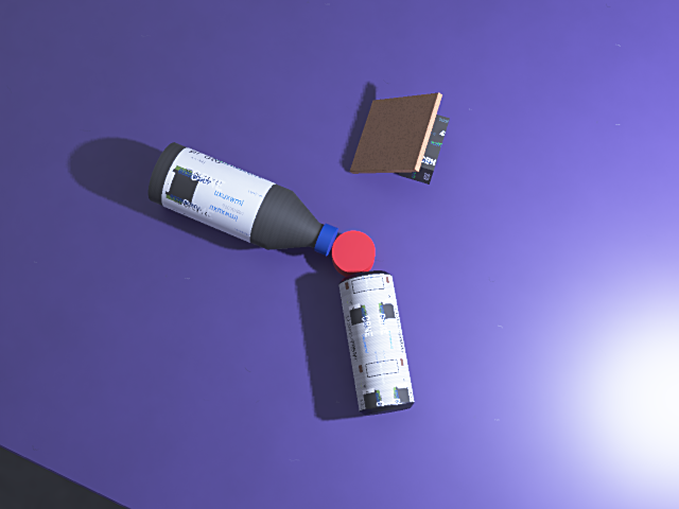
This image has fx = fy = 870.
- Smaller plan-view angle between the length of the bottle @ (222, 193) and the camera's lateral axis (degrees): 23
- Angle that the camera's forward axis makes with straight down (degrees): 14
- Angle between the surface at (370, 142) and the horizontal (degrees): 44
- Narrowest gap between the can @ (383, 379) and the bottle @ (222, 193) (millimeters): 29
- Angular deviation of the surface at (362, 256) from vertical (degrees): 90
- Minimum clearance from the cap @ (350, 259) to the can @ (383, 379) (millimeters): 5
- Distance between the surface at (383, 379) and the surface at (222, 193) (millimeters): 236
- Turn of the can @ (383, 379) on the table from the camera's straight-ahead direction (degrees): 9
